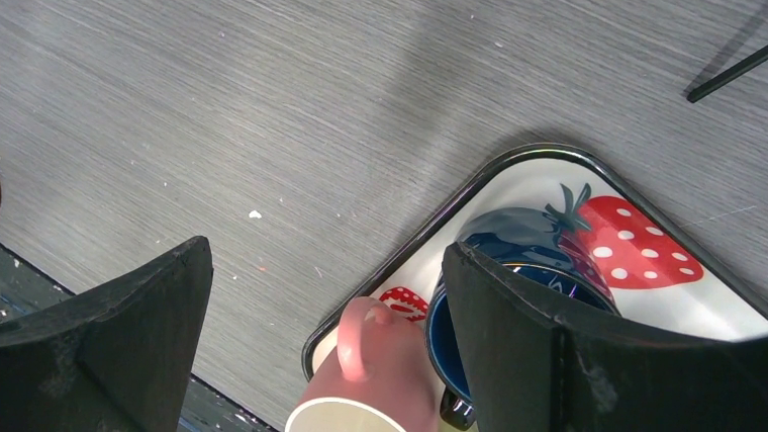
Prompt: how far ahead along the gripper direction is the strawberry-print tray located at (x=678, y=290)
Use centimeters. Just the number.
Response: 3.5

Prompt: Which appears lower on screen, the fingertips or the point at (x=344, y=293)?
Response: the point at (x=344, y=293)

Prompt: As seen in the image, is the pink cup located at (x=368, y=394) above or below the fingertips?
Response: below

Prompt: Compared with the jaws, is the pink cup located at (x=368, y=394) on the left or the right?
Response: right

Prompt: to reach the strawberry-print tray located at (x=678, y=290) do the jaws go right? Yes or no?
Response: yes

